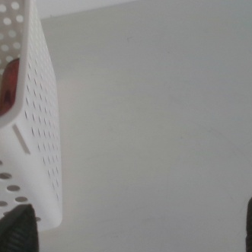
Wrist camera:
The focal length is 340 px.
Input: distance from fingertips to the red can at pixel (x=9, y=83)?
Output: 30.9 cm
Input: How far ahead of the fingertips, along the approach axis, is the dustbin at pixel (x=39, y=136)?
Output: 14.3 cm
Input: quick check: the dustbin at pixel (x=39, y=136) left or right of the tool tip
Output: left
